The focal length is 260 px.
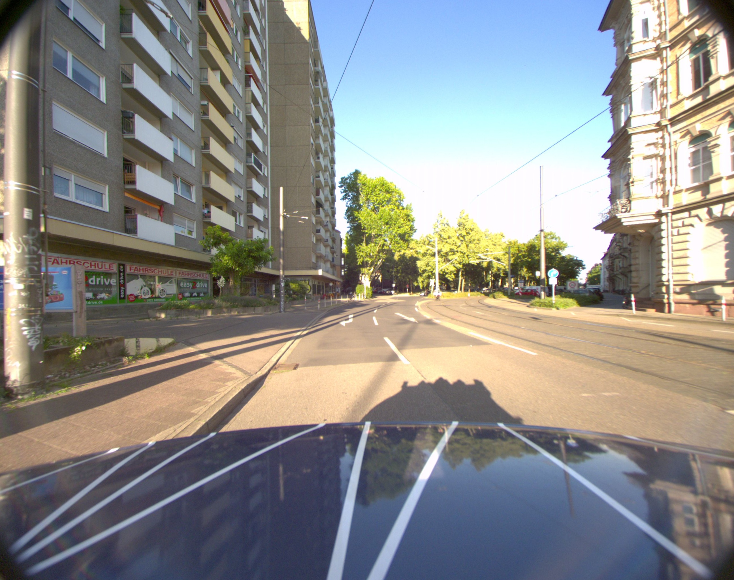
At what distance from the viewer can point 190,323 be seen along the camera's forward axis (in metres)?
11.8

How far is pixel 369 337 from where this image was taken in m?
9.12

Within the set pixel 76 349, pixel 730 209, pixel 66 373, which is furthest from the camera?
pixel 730 209

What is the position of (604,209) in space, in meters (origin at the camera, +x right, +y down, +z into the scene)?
(13.68, -4.80, 14.95)

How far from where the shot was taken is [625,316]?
39.5 feet

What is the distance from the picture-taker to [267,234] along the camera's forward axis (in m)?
34.0

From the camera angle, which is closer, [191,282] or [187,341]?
[187,341]

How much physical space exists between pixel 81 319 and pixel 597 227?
23.0 metres

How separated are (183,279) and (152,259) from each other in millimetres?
2958

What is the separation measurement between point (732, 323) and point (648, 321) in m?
2.28

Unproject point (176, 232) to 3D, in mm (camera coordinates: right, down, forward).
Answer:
(-13507, -4214, 18137)

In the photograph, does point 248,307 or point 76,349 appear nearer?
point 76,349

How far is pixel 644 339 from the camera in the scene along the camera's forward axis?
675cm

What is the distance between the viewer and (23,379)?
3.41m

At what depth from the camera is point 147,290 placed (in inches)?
612

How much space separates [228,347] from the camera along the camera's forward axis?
7.25 metres

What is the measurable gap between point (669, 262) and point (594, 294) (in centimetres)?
1299

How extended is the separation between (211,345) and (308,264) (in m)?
28.3

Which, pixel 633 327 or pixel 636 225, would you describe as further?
pixel 636 225

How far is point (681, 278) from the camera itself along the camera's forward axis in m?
12.0

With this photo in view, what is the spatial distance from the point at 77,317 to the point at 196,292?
16.6 metres

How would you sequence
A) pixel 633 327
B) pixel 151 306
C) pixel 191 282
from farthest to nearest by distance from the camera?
pixel 191 282 → pixel 151 306 → pixel 633 327

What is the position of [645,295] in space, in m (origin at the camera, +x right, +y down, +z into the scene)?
(15.48, 0.17, 14.41)
